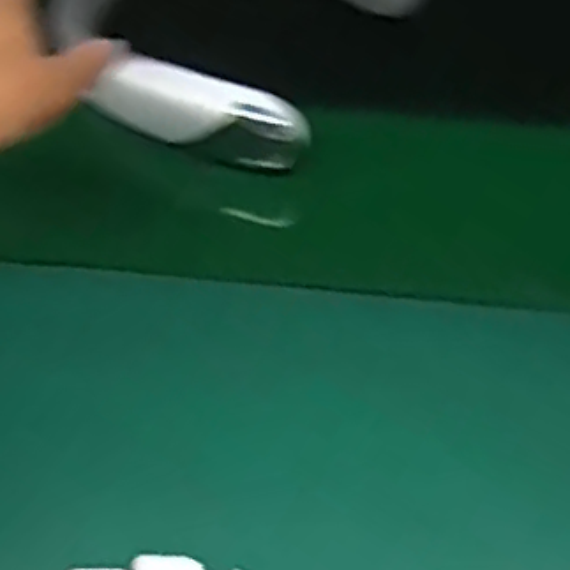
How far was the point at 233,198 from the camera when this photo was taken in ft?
2.094

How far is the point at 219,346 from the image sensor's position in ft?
1.797

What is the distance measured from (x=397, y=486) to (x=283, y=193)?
205 mm

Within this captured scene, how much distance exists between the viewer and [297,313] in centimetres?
55.9

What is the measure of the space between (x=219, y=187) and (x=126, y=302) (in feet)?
0.427

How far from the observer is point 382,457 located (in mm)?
538

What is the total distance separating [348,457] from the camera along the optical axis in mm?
538

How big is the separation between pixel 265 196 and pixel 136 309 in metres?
0.139

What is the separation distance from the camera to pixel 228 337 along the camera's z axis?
551mm

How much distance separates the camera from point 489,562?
511 mm

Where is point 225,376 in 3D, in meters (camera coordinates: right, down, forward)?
(-0.033, 0.050, 0.544)

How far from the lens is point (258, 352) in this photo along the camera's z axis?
554mm

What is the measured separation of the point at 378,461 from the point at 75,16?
1.155ft

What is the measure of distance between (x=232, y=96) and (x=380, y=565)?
272 mm

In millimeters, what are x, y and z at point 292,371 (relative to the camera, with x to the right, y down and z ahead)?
(4, 48, 554)

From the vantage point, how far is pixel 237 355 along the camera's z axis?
0.549 metres

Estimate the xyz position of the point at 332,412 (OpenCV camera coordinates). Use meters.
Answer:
(0.026, 0.070, 0.548)

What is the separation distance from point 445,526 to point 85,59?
0.991 feet
